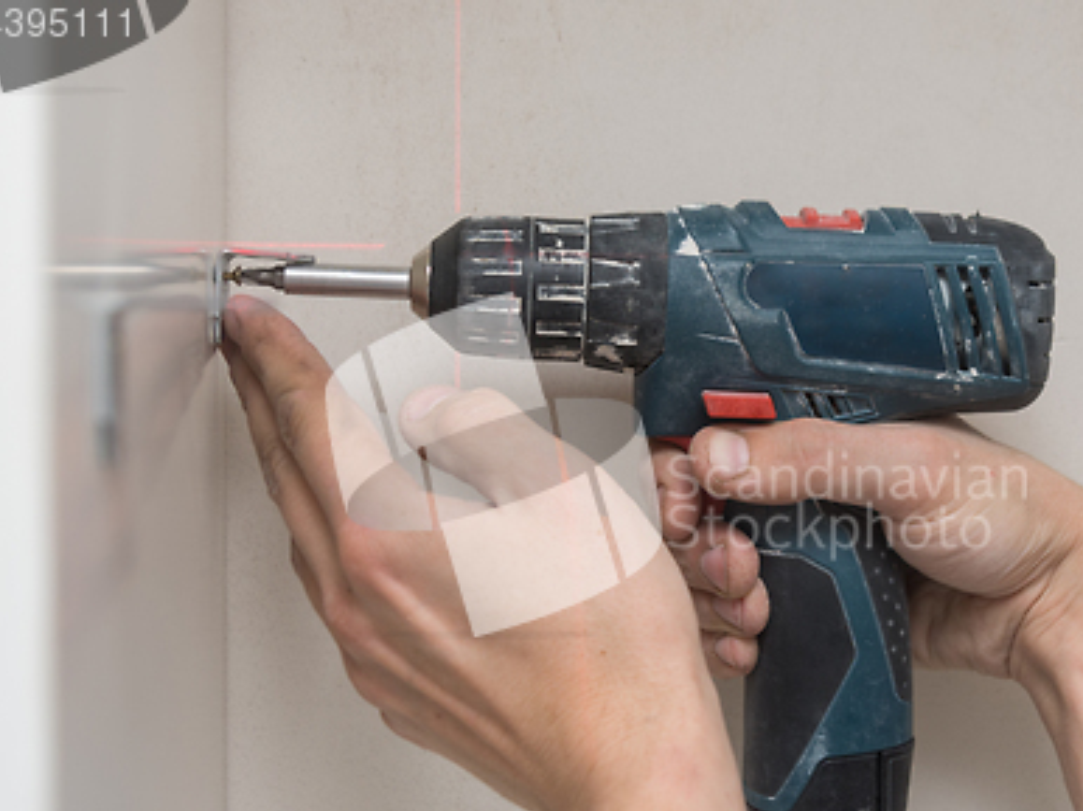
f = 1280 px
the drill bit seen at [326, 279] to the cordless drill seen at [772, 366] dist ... 125 mm
